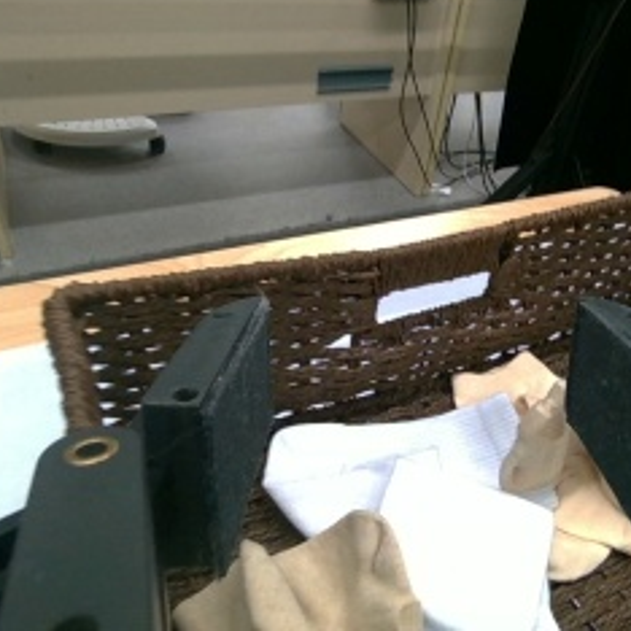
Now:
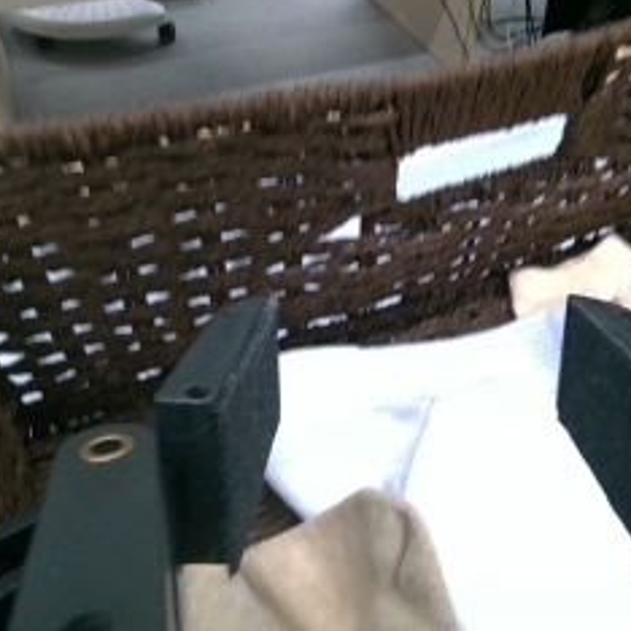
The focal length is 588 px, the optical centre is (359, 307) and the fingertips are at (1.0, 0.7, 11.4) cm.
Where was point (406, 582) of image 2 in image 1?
[379, 565]
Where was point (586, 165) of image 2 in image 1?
[504, 304]
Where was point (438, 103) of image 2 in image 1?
[405, 266]
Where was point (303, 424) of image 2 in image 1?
[305, 474]
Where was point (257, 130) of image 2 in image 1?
[294, 280]
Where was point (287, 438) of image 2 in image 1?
[294, 480]
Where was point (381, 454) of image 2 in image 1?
[361, 494]
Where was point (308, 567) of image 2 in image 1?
[312, 568]
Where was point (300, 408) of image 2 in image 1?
[304, 464]
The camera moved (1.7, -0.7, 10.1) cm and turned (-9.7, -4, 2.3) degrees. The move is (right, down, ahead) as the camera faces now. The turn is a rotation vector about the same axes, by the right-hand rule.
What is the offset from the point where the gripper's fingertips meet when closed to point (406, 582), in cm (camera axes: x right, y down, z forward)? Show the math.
In image 1: (379, 565)
Lens distortion: small
Corrected for the turn = (379, 565) rotated by (9.7, 4, -2.3) degrees = (426, 453)
Disparity in y = 453 - 582 = -129 px
Pixels from centre = 453 - 307 = 146 px
Depth = (focal length * move down - pixels from centre * move ahead) / disparity = (588 * (-0.7) - 146 * 10.1) / (-129) = (-411.6 - 1474.6) / (-129) = -1886.2 / (-129) = 14.6 cm
Right of the camera = (x - centre x) * depth / focal length = (406 - 359) * 14.6 / 588 = 1.2 cm
Down from the camera = (y - centre y) * depth / focal length = (582 - 307) * 14.6 / 588 = 6.8 cm
Offset = (right, down, depth) - fingertips = (1.2, 6.8, 14.6) - (1.0, 0.7, 11.4) = (0.2, 6.1, 3.2) cm
Would the fingertips close on that exact spot? no
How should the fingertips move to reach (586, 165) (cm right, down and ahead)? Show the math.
In image 1: (504, 304)
Lens distortion: small
Corrected for the turn = (504, 304) rotated by (9.7, 4, -2.3) degrees = (549, 195)
Disparity in x = 549 - 586 = -37 px
Pixels from centre = 549 - 359 = 190 px
Depth = (focal length * move right - pixels from centre * move ahead) / disparity = (588 * 1.7 - 190 * 10.1) / (-37) = (999.6 - 1919) / (-37) = -919.4 / (-37) = 24.8 cm
Right of the camera = (x - centre x) * depth / focal length = (586 - 359) * 24.8 / 588 = 9.6 cm
Down from the camera = (y - centre y) * depth / focal length = (165 - 307) * 24.8 / 588 = -6.0 cm
Offset = (right, down, depth) - fingertips = (9.6, -6.0, 24.8) - (1.0, 0.7, 11.4) = (8.6, -6.7, 13.4) cm
Would the fingertips close on that exact spot? no
